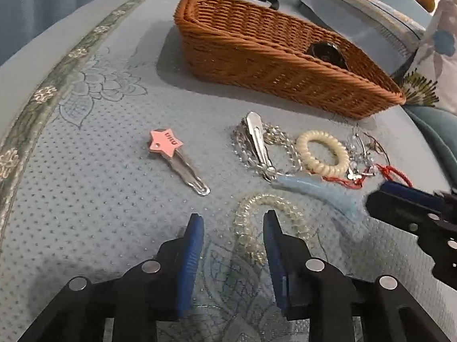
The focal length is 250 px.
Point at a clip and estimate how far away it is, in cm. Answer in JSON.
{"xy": [164, 144], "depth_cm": 15.9}
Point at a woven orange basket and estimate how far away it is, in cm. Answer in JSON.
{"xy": [235, 41], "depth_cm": 18.1}
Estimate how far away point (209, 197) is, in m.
0.156
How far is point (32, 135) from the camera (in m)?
0.143
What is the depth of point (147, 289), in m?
0.067
